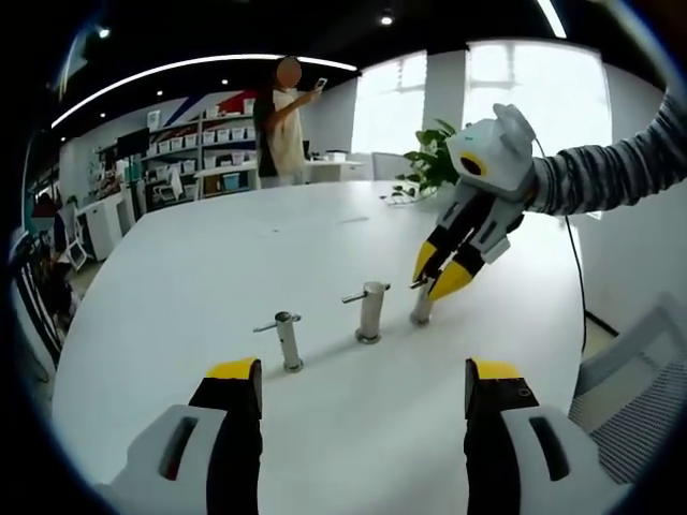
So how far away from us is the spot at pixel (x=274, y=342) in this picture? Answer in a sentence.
The distance from the camera to the spot at pixel (x=274, y=342) is 21.3 centimeters.
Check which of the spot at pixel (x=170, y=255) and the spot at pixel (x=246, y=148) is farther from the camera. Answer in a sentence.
Comparing how far the spot at pixel (x=170, y=255) and the spot at pixel (x=246, y=148) are from the camera, the farther is the spot at pixel (x=246, y=148).
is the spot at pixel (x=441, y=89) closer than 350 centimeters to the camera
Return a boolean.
True
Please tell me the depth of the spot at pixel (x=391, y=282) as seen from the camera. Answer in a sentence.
In camera coordinates, the spot at pixel (x=391, y=282) has a depth of 33.2 centimeters.
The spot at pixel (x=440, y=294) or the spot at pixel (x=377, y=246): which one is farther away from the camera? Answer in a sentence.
Measured from the camera, the farther of the spot at pixel (x=440, y=294) and the spot at pixel (x=377, y=246) is the spot at pixel (x=377, y=246).
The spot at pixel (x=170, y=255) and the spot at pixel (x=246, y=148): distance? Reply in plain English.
Straight-line distance, the spot at pixel (x=170, y=255) to the spot at pixel (x=246, y=148): 482.5 centimeters.
